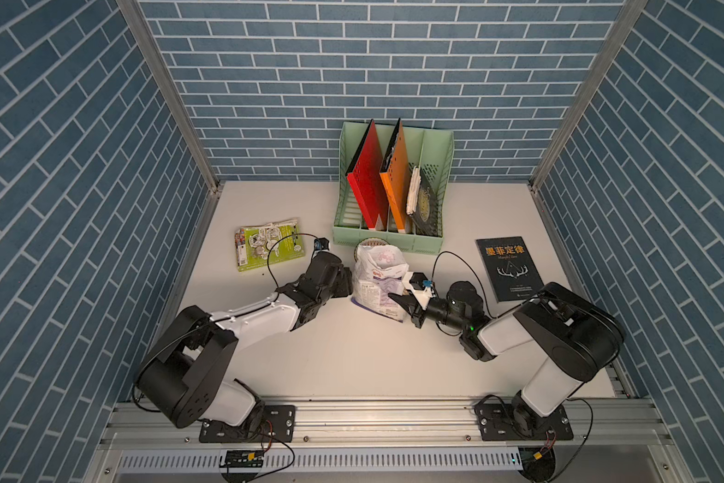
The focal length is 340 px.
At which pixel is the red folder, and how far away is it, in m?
(367, 182), 0.864 m
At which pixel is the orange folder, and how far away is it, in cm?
(396, 184), 92.5 cm
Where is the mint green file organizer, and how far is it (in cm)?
(432, 148), 105.0 cm
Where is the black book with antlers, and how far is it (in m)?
(513, 276), 0.985 m
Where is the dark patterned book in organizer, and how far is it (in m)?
(426, 221), 0.995 m
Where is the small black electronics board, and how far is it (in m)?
(249, 457), 0.724 m
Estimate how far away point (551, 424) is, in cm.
75.0
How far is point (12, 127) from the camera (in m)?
0.537
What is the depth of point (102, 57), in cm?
73.4
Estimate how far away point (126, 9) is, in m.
0.797
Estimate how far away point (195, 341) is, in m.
0.492
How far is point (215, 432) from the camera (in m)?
0.739
